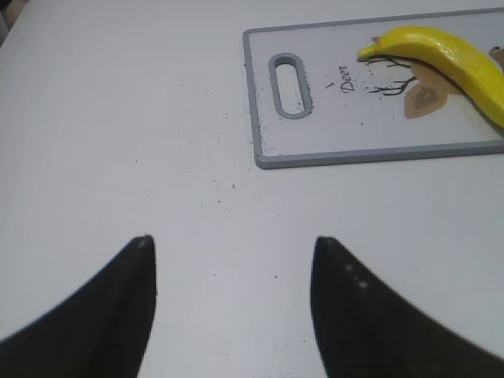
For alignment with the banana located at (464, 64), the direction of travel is right.
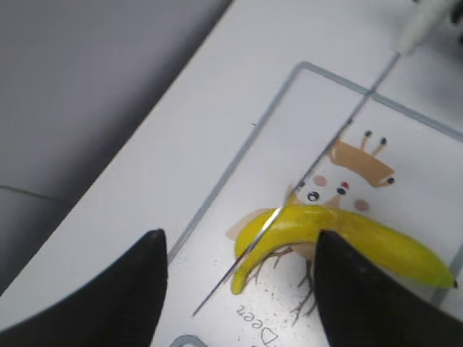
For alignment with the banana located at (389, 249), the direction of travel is right.
